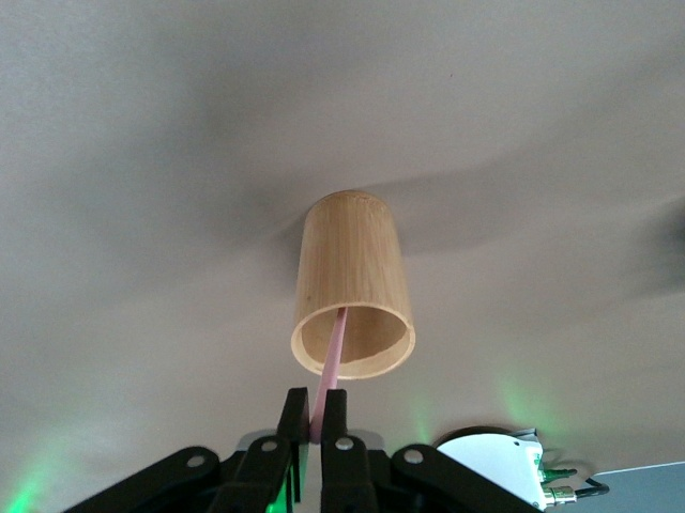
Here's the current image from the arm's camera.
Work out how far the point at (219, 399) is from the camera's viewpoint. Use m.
0.549 m

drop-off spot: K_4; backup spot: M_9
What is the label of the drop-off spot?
K_4

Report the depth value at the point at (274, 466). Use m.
0.108 m

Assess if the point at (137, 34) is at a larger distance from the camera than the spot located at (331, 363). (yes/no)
yes

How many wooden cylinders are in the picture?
There is one wooden cylinder.

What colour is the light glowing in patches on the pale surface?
Green.

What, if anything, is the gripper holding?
It is holding a thin pink stick-like object.

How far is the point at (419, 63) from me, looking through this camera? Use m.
0.278 m

